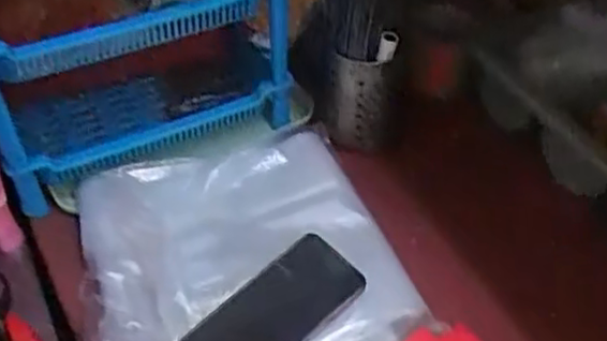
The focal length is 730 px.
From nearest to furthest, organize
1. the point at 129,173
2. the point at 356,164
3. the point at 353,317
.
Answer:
the point at 353,317 < the point at 129,173 < the point at 356,164

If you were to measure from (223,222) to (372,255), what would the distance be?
161 mm

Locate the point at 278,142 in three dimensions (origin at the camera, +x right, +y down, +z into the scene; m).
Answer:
(-0.028, -0.031, 0.819)

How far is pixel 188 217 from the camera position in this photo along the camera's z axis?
2.490ft

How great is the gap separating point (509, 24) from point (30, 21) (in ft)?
1.60

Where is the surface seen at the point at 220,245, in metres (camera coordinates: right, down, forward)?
(-0.081, 0.073, 0.720)

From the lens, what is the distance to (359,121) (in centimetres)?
82.9

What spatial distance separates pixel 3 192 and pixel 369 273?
0.38 meters

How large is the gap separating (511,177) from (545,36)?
0.526 feet

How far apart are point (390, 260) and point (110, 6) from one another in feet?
1.19

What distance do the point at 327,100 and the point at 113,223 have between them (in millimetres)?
270

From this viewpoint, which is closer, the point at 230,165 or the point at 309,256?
the point at 309,256

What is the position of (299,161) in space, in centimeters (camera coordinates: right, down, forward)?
(-0.4, -1.0, 80.6)

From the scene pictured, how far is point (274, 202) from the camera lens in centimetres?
77.0

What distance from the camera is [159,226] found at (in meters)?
0.72

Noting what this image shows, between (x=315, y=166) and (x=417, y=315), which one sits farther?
(x=315, y=166)

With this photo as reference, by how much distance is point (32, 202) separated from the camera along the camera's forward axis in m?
0.77

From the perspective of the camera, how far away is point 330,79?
802 millimetres

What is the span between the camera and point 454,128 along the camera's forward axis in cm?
81.7

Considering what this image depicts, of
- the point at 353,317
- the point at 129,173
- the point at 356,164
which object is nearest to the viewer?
the point at 353,317

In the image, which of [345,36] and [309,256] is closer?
[309,256]

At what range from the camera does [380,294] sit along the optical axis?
0.67 metres

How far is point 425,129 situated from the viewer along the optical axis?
82.1 centimetres
